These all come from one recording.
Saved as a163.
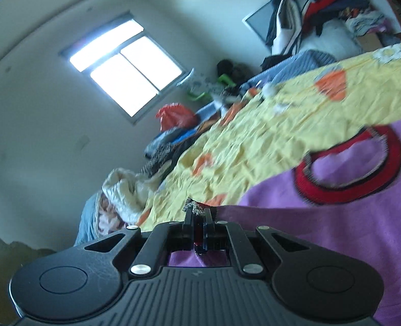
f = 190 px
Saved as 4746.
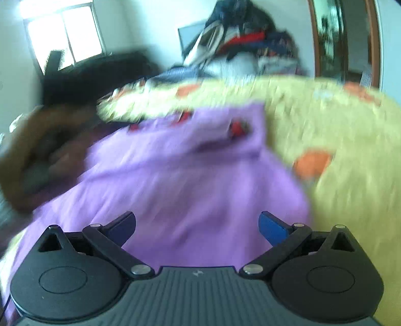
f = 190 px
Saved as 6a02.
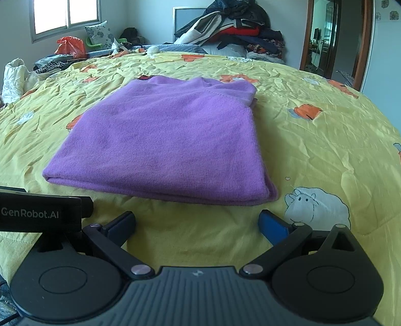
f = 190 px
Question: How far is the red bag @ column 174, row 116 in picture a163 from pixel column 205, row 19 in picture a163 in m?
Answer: Roughly 1.86 m.

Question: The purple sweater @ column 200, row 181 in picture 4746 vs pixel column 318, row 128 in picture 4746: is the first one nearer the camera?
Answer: Yes.

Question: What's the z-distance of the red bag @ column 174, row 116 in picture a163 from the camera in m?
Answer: Maybe 1.50 m.

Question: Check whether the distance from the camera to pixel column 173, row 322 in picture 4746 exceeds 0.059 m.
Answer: No.

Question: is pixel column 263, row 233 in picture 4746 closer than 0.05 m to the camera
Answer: No.

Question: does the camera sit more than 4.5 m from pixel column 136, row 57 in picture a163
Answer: No.

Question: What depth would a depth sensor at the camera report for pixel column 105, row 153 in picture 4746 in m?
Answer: Its depth is about 0.37 m.

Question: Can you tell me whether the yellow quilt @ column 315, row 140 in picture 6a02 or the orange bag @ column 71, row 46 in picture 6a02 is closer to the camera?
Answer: The yellow quilt is closest.

